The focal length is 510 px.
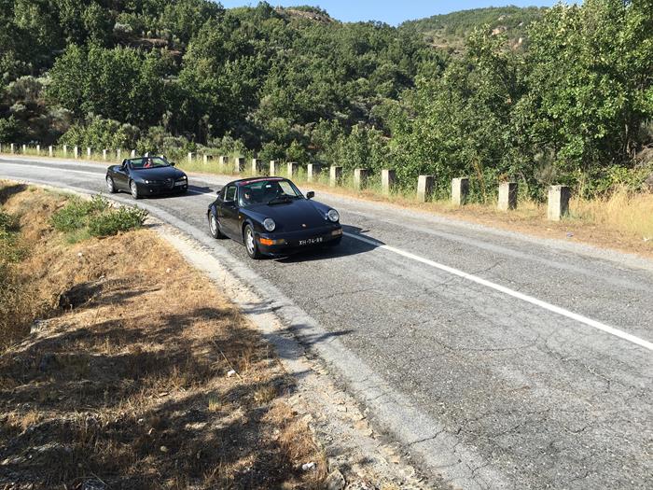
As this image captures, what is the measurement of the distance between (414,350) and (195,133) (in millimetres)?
68301

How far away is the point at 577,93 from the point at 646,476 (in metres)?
12.4

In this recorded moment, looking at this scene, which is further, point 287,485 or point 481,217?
point 481,217

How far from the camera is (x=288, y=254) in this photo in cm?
887

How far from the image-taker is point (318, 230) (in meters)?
8.88

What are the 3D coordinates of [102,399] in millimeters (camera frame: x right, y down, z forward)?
(-1933, 1334, 4375)

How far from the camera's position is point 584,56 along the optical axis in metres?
13.5

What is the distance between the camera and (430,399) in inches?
162

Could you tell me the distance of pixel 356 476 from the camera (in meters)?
3.21

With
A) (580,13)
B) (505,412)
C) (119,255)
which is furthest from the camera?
(580,13)

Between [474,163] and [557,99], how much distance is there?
116 inches

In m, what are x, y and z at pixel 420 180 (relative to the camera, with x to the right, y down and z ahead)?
(2.78, -1.91, 15.08)

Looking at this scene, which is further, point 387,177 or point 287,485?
point 387,177

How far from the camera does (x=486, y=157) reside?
53.5ft

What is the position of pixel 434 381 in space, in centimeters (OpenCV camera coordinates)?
(93, 118, 440)

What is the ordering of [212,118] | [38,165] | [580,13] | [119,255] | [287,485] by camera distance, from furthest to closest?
[212,118], [38,165], [580,13], [119,255], [287,485]

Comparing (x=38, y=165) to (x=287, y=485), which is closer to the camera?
(x=287, y=485)

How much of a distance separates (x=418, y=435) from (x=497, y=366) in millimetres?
1341

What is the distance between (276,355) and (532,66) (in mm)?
15756

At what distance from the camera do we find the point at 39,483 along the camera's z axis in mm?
3236

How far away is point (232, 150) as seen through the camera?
203 ft

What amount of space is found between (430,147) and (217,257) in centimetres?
1004

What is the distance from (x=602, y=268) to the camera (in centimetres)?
766
